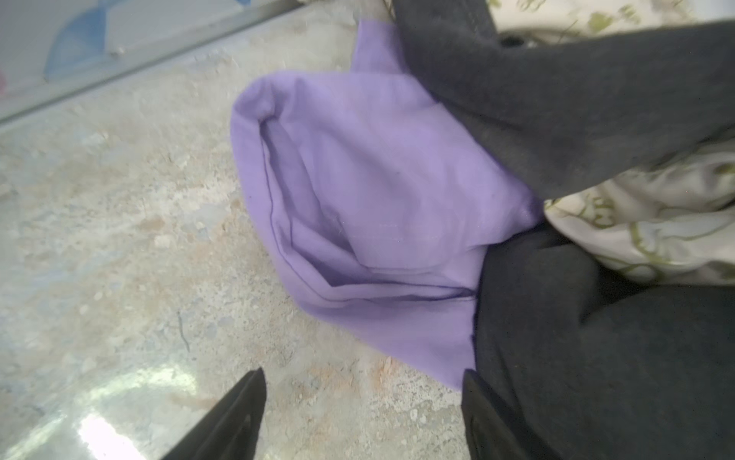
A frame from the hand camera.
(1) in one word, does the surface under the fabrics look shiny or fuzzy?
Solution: shiny
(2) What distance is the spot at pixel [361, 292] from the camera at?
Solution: 5.4 in
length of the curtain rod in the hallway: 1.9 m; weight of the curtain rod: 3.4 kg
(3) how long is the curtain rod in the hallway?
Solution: 1.9 m
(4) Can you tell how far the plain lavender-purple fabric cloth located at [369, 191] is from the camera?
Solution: 5.4 in
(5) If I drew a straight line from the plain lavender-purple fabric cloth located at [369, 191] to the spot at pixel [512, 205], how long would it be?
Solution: 3.7 in
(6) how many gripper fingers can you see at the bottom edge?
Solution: there are two gripper fingers.
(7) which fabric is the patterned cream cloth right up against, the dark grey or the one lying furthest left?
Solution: the dark grey fabric
